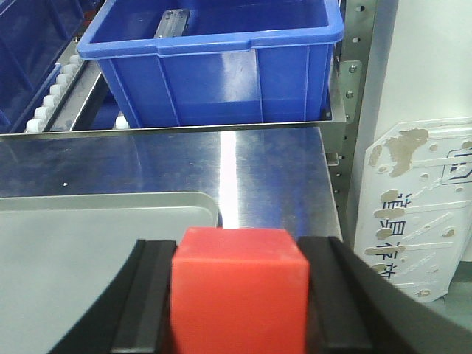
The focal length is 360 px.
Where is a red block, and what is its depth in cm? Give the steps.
Position in the image: (237, 295)
Endpoints: (171, 290), (308, 290)
Span in pixels = 308 - 171 = 137 px
Actual span ≈ 3.4 cm
Distance = focal length × actual span / span in pixels = 360 × 3.4 / 137 = 8.9 cm
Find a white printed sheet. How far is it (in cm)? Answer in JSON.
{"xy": [420, 214], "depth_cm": 95.2}
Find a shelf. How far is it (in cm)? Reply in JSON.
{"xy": [221, 129], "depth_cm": 53.1}
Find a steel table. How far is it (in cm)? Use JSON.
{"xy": [184, 162], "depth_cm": 49.4}
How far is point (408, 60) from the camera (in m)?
0.681
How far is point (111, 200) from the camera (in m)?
0.439
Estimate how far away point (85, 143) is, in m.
0.554
